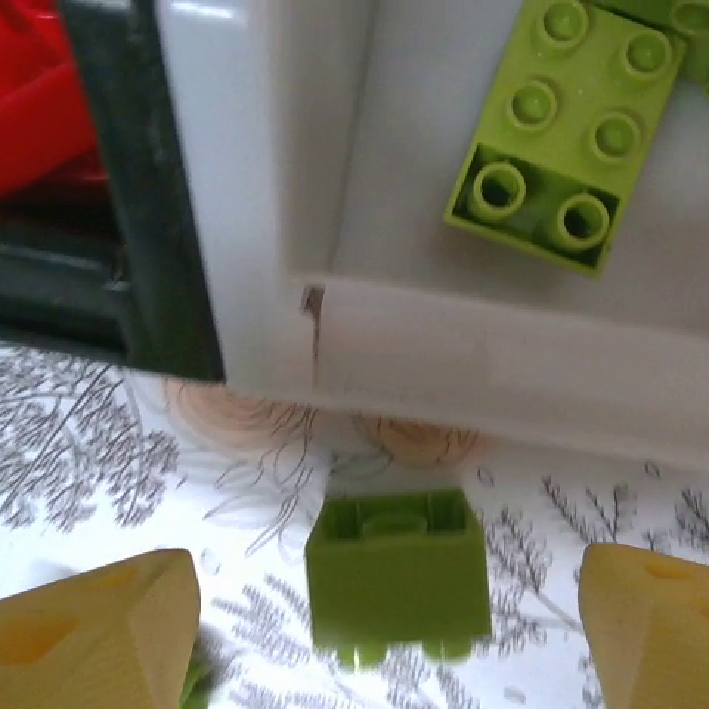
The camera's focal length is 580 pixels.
forward reach from the fingertips to the lime green lego at <396, 564> ... 0.2 inches
jaw tips to the fern-printed table cover at <55, 466> forward along the approach axis ... 1.6 inches
the fern-printed table cover at <55, 466> L/R of the jaws ... Left
